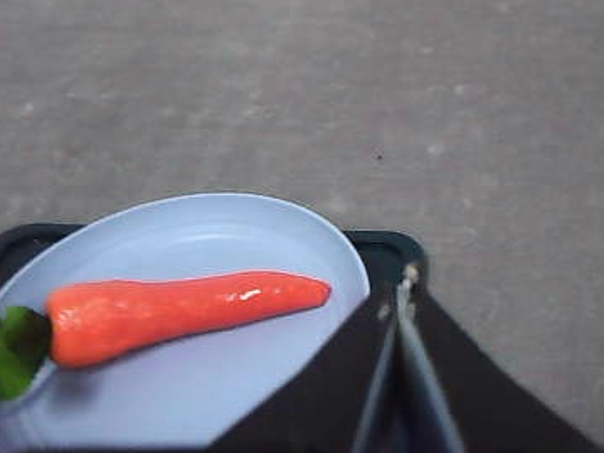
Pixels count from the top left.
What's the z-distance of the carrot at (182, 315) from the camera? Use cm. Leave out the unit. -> 39.8
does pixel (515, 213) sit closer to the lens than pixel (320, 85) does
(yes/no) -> Yes.
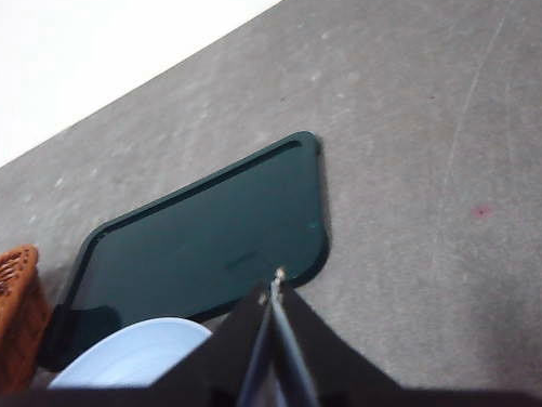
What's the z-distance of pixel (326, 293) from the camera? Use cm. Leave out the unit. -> 29.8
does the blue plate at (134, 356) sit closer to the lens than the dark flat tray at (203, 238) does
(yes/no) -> Yes.
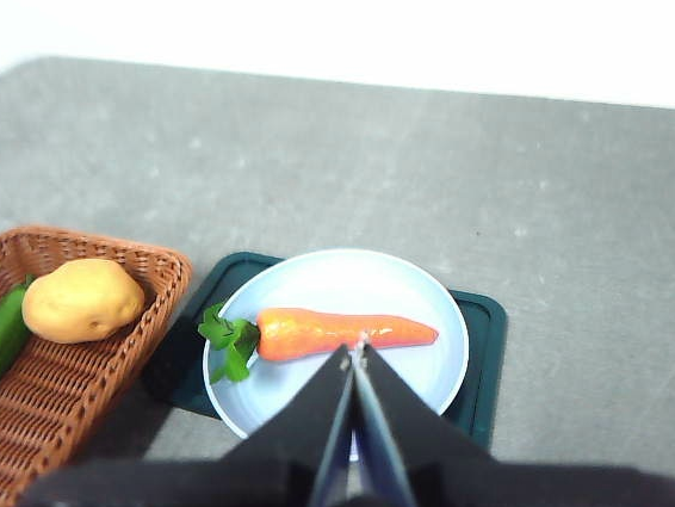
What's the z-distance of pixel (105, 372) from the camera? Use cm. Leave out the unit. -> 35.4
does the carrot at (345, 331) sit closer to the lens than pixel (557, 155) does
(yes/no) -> Yes.
